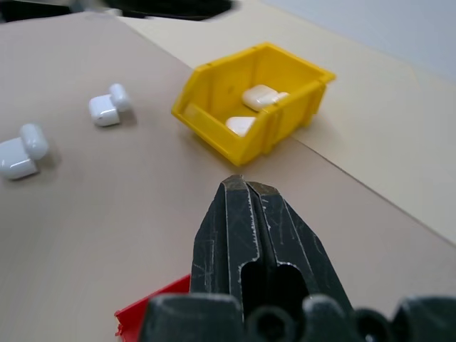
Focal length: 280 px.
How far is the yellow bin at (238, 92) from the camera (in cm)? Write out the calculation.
Real size ≈ 14.8 cm
Opposite edges: (196, 67), (297, 127)
Size in pixels = √((297 - 196)² + (127 - 67)²) = 117 px
Distance from the camera = focal length × real size / size in pixels = 280 × 14.8 / 117 = 35.4 cm
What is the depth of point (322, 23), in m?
0.631
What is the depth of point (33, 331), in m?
0.195
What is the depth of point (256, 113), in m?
0.386
